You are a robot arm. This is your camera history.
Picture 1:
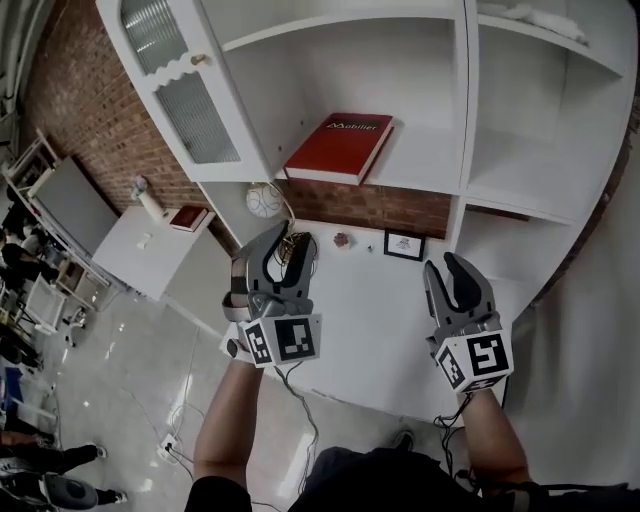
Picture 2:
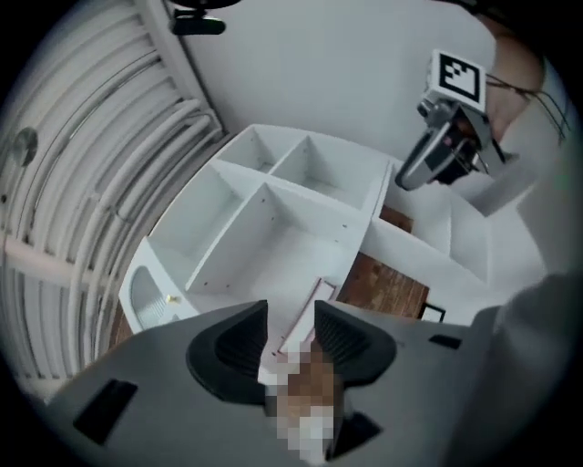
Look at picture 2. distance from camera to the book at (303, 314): 23.7 cm
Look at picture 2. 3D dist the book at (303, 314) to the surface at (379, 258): 39.2 cm
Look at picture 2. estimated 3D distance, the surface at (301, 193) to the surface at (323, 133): 70.1 cm
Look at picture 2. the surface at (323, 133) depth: 77.3 cm
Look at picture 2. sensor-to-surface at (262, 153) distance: 71.3 cm
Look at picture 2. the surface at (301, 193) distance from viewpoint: 36.9 cm
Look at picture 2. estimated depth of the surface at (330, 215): 37.6 cm
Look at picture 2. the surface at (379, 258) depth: 46.7 cm
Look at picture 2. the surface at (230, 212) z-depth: 66.9 cm
